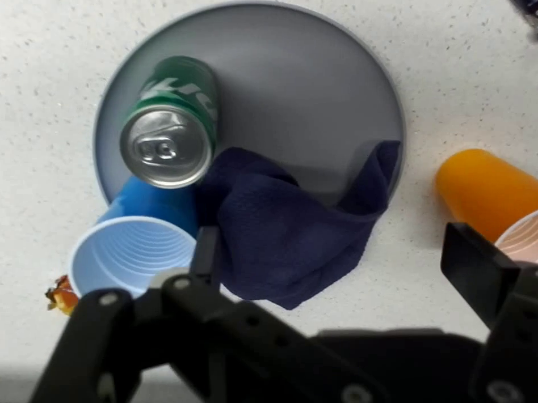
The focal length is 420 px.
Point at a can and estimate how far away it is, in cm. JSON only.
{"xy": [168, 140], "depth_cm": 24.7}
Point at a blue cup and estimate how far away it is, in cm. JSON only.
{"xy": [138, 243], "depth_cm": 30.9}
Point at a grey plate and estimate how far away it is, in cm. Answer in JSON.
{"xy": [309, 104], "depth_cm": 34.5}
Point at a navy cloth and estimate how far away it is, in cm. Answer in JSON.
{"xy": [294, 240], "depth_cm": 33.7}
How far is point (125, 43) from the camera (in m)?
0.32
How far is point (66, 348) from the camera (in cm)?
9.2
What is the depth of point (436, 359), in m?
0.09
